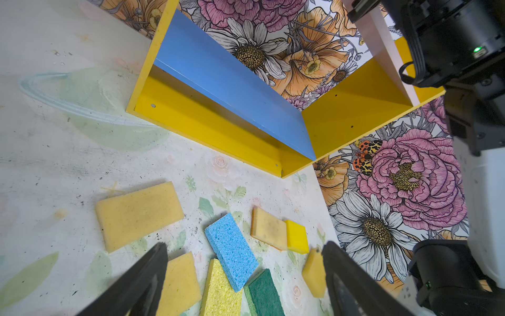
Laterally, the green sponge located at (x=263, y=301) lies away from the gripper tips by 3.9 cm right.
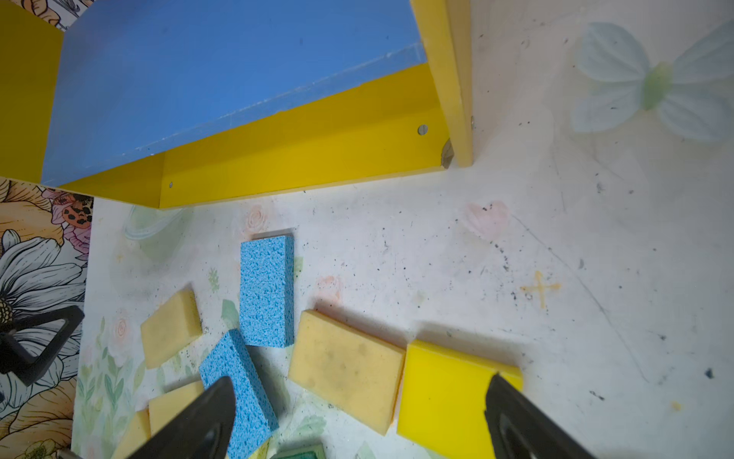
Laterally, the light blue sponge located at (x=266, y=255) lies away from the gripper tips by 11.1 cm left.
